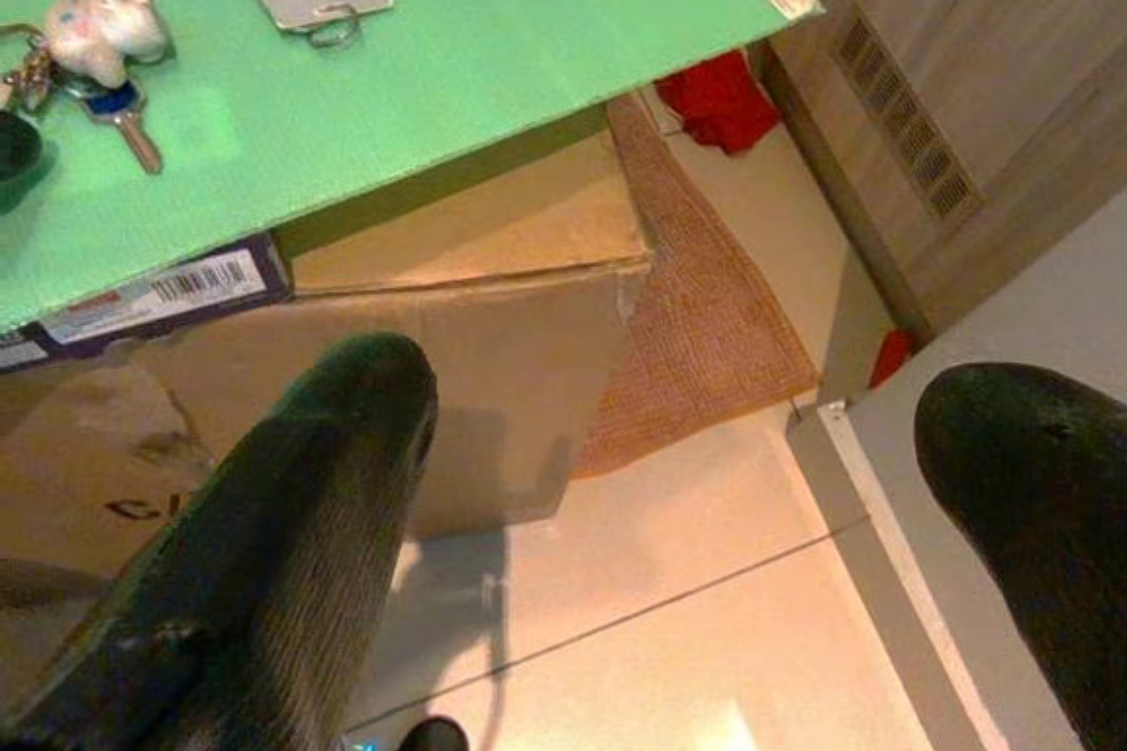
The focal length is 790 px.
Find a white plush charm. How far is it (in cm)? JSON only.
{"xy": [106, 24], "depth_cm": 27.8}
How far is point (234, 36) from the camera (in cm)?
31.2
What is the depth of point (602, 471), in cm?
80.9
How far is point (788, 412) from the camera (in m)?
0.864
